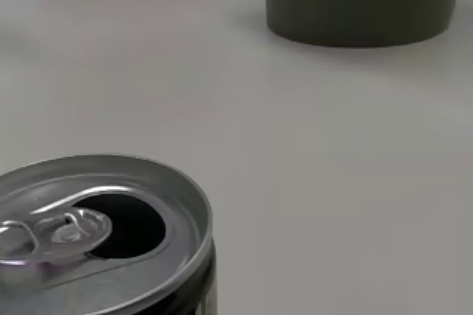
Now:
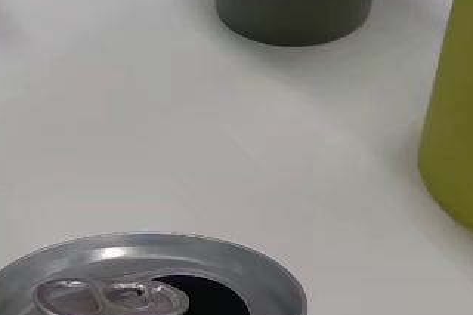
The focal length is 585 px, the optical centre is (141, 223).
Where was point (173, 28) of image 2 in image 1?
[218, 42]
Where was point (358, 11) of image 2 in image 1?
[437, 10]
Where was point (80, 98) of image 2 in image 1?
[112, 93]
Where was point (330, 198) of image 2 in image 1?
[466, 166]
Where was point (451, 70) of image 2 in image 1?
out of view
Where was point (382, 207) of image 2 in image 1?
out of view
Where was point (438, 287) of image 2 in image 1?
out of view
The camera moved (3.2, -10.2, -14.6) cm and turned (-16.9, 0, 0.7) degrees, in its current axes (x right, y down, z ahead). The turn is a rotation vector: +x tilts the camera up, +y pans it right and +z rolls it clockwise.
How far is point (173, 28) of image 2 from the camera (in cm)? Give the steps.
In image 1: (218, 42)
Lens distortion: small
Corrected for the turn = (218, 42) rotated by (16.9, 0, -0.7) degrees = (226, -174)
Disparity in y = -174 - 28 = -202 px
Pixels from centre = -174 - 223 = -397 px
Depth = (focal length · move down - pixels from centre · move ahead) / disparity = (585 · (-10.2) - (-397) · (-14.6)) / (-202) = (-5967 - 5796.2) / (-202) = -11763.2 / (-202) = 58.2 cm
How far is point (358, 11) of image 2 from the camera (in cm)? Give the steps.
In image 1: (437, 10)
Lens distortion: small
Corrected for the turn = (437, 10) rotated by (16.9, 0, -0.7) degrees = (485, -221)
Disparity in y = -221 - 11 = -232 px
Pixels from centre = -221 - 223 = -444 px
Depth = (focal length · move down - pixels from centre · move ahead) / disparity = (585 · (-10.2) - (-444) · (-14.6)) / (-232) = (-5967 - 6482.4) / (-232) = -12449.4 / (-232) = 53.7 cm
